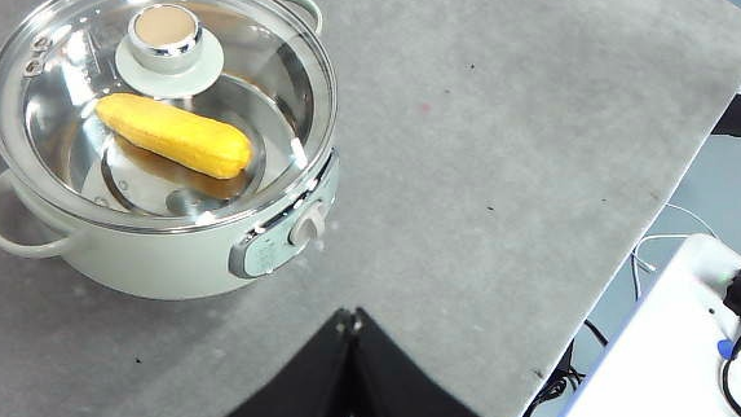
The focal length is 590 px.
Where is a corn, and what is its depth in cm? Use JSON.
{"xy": [208, 146], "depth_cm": 45.8}
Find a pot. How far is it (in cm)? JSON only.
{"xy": [212, 45], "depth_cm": 40.4}
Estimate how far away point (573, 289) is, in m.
0.54
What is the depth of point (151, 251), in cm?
39.1
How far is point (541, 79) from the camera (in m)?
0.67
